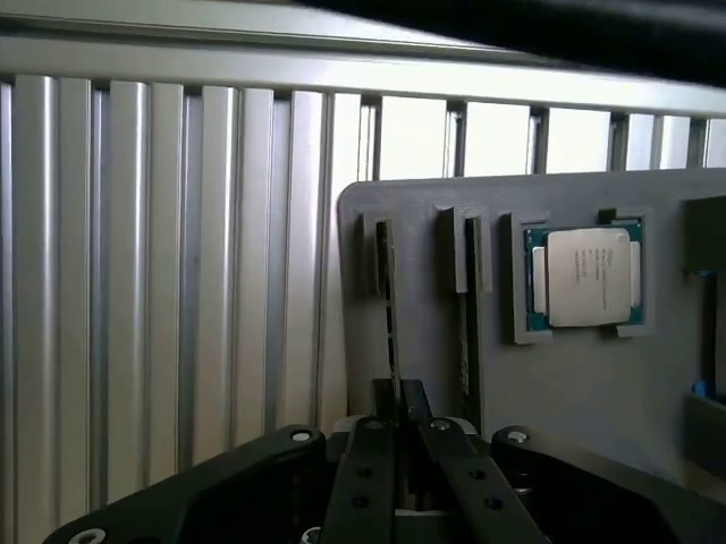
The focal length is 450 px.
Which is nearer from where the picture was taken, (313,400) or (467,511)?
(467,511)

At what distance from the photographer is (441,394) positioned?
0.207m

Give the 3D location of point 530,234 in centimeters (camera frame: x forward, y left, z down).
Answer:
(19.6, -7.4, -1.9)

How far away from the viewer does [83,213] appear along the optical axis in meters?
0.200

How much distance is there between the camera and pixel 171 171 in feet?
0.662

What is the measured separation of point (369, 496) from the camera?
81 millimetres

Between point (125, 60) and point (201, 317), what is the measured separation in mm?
121

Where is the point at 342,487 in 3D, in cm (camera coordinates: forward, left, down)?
(8.4, 0.4, 4.0)

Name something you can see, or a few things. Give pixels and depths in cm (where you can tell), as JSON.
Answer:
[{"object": "grey holder", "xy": [567, 397], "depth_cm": 21.1}, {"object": "processor", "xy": [583, 272], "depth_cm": 19.5}, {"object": "ram", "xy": [391, 306]}]

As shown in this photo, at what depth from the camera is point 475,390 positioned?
0.623 feet

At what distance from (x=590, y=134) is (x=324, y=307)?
15.2cm

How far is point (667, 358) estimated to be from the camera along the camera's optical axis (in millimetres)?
214

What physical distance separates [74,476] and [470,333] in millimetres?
191

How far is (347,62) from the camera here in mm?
205

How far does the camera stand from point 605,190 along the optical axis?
20.9cm

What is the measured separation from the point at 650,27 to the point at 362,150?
5.89 inches

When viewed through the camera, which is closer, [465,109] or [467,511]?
[467,511]
